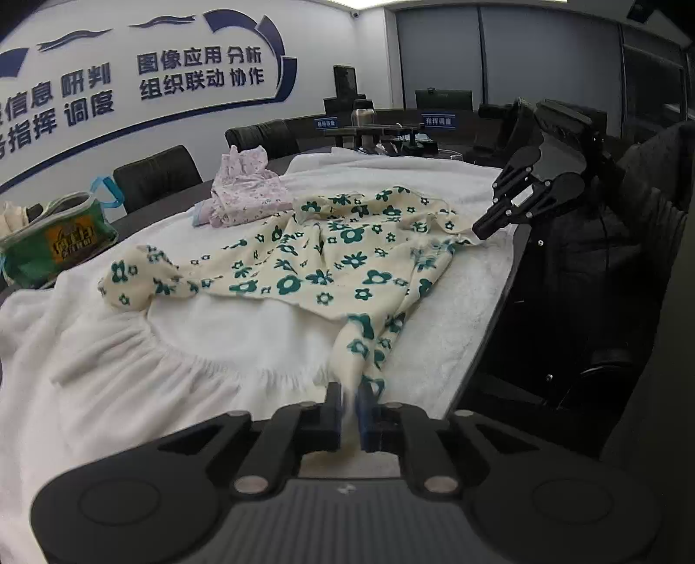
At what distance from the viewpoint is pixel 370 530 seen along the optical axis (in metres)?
0.046

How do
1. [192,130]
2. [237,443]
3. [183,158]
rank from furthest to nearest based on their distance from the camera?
[192,130]
[183,158]
[237,443]

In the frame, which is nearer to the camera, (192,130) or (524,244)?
(524,244)

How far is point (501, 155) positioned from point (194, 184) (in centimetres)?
154.6

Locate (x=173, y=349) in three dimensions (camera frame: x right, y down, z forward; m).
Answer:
(-0.156, 0.030, 0.257)

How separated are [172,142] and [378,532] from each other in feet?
10.007

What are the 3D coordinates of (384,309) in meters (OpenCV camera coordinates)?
(0.028, -0.005, 0.258)

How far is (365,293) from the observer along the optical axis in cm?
28.7

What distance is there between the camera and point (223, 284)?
33.1 cm

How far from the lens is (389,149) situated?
1.093 m

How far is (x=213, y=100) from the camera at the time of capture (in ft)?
7.681

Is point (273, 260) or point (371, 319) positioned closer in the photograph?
point (371, 319)

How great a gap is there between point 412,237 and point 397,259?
7.0cm

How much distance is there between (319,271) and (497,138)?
104.9 cm

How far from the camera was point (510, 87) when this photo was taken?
300.8 cm

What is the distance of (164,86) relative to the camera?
1.900m

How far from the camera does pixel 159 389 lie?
0.208m

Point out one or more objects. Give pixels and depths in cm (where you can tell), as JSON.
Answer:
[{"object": "folded pink flowered garment", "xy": [243, 195], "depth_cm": 54.9}, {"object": "white towel", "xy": [209, 334], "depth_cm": 27.3}, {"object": "green bag", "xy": [52, 243]}]
